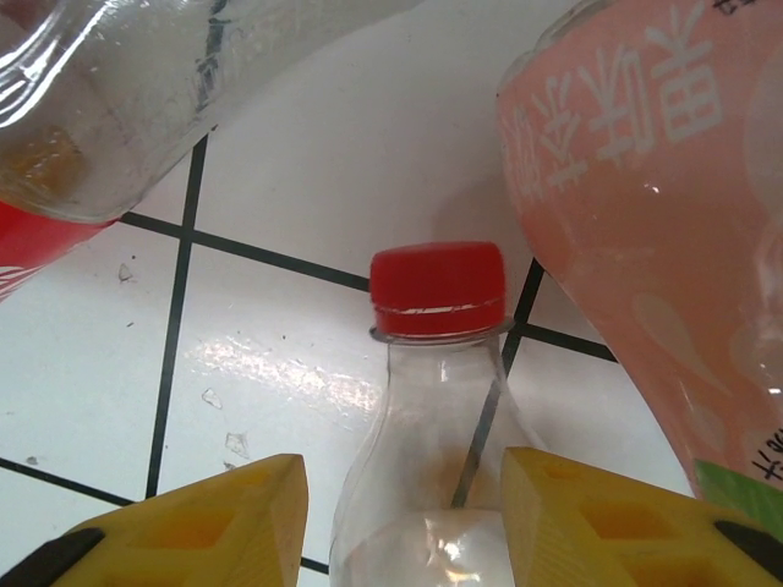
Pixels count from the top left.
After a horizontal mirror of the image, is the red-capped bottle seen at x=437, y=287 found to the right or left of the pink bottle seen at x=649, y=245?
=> right
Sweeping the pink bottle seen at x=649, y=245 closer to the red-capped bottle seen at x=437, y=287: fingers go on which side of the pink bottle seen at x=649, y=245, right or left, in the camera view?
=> right
